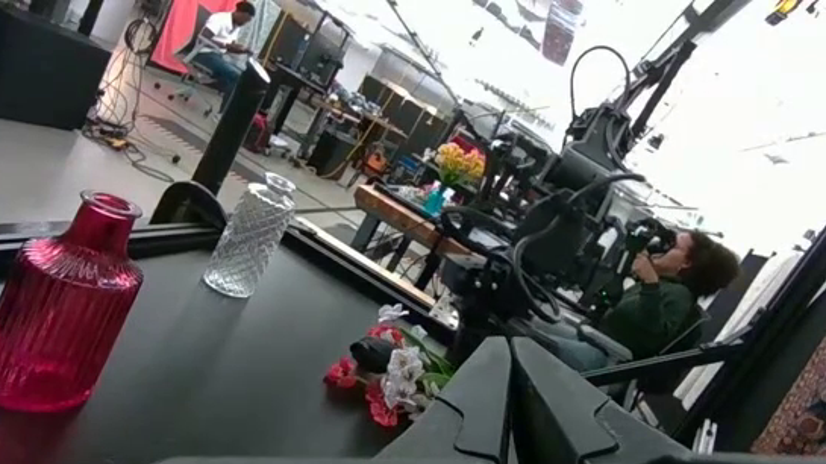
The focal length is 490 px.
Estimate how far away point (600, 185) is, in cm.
50.8
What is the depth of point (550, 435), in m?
0.073
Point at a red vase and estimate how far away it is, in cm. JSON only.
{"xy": [73, 282], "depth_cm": 26.9}
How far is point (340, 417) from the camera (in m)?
0.438
